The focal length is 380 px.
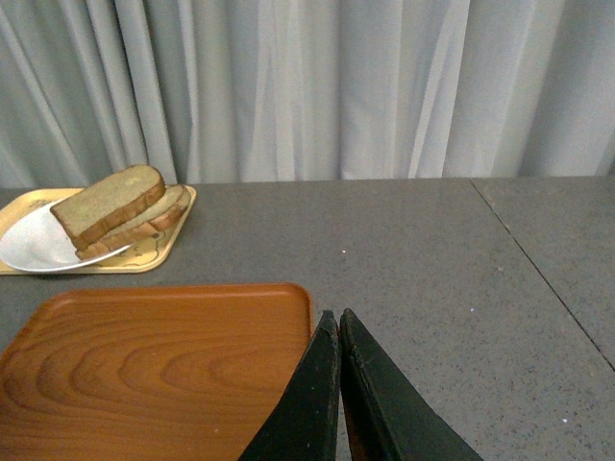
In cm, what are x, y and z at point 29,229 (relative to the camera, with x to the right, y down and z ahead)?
(-40.4, -0.9, 54.9)

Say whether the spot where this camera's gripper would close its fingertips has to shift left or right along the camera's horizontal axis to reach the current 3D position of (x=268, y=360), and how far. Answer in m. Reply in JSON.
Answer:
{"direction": "left", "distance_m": 0.046}

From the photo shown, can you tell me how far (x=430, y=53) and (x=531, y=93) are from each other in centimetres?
20.8

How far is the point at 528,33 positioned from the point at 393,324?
1.502ft

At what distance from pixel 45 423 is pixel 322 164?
1.736 feet

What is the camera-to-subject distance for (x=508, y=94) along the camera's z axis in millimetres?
585

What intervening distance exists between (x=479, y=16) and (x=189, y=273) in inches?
20.92

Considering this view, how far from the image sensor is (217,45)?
1.890 ft

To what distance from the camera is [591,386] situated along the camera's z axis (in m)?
0.341

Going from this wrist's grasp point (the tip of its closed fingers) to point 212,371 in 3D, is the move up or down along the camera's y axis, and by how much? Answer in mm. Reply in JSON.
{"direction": "down", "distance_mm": 106}

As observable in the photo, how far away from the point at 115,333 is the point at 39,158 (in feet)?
1.533

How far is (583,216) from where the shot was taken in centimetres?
58.0

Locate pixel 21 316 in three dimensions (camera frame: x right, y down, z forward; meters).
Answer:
(-0.322, 0.092, 0.427)

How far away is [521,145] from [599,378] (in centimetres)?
45.6

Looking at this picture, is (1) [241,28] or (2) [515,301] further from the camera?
(1) [241,28]

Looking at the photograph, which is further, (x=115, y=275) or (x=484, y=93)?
(x=484, y=93)

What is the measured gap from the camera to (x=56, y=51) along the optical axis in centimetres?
59.1

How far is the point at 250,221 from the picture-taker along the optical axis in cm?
58.7

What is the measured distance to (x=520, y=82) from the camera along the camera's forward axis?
597mm

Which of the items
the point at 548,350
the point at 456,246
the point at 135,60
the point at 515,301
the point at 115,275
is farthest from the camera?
the point at 135,60

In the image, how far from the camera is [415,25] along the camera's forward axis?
0.535 metres

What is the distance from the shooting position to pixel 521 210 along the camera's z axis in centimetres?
60.0

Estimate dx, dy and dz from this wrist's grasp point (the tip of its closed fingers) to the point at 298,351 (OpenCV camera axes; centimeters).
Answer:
(-1.7, 9.3, 27.7)

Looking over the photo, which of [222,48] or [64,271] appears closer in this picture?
[64,271]

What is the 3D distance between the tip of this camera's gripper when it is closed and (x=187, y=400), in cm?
29.0

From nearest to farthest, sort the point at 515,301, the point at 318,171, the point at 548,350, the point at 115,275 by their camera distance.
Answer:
the point at 548,350, the point at 515,301, the point at 115,275, the point at 318,171

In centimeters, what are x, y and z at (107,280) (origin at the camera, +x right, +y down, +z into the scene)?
(-25.0, 5.7, 47.4)
